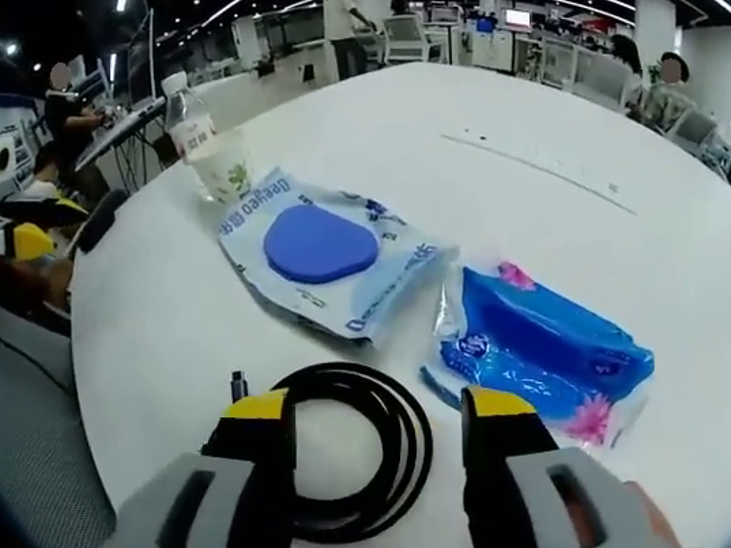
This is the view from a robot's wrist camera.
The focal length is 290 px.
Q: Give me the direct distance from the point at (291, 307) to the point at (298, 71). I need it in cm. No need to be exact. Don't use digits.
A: five hundred forty-five centimetres
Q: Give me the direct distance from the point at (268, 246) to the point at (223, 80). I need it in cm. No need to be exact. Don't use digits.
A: one hundred ninety-three centimetres
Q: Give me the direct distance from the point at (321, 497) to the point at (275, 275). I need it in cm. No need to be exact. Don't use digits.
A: sixteen centimetres
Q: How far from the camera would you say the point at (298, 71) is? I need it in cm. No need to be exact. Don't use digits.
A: four hundred ten centimetres
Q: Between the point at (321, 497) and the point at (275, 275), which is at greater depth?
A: the point at (275, 275)
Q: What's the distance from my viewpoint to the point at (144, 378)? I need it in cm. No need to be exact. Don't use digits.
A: eighteen centimetres
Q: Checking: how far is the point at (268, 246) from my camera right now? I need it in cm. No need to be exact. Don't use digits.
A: twenty-four centimetres
